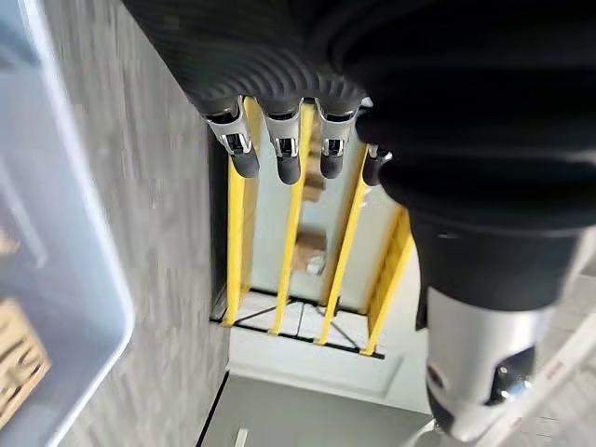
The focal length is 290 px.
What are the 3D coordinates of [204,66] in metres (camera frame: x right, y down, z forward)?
(-0.027, -0.047, 0.080)

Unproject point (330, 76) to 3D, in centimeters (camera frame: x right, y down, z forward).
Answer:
(0.7, -4.3, 7.8)

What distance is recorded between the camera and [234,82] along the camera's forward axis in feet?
0.277

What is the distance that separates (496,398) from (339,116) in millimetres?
118

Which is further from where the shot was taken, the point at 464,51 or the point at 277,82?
the point at 277,82

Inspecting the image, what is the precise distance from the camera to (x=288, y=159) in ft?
0.582

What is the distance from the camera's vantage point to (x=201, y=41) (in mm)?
72

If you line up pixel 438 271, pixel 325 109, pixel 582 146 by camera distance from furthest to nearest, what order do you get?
pixel 325 109
pixel 438 271
pixel 582 146

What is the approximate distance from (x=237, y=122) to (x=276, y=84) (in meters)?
0.052

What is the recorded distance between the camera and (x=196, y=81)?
0.086 meters

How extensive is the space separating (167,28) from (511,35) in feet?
0.239

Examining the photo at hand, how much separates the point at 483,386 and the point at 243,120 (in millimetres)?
131

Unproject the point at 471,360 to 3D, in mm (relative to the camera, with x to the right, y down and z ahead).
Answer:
(40, 29, 70)

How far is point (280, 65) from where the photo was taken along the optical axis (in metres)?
0.075

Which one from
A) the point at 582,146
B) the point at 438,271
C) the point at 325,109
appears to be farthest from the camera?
the point at 325,109

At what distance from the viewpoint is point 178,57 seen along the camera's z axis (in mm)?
79

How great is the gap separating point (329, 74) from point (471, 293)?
64 millimetres

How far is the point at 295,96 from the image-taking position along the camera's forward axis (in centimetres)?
8.9

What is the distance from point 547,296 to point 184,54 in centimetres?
10.2

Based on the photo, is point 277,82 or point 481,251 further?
point 277,82

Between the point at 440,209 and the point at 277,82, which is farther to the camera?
the point at 277,82

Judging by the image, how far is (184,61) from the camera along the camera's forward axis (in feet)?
0.261

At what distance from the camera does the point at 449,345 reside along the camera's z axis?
73 millimetres
